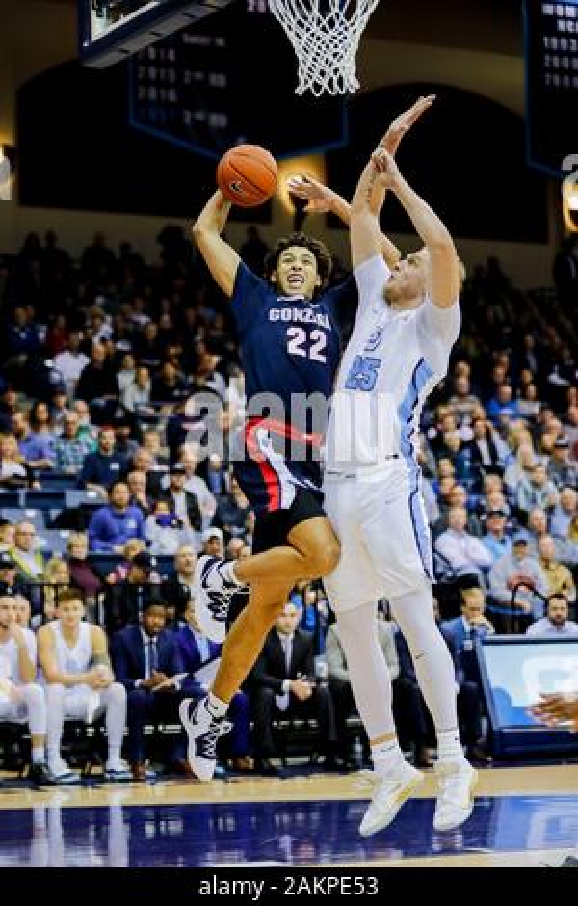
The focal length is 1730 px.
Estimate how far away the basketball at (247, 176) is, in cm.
816.4
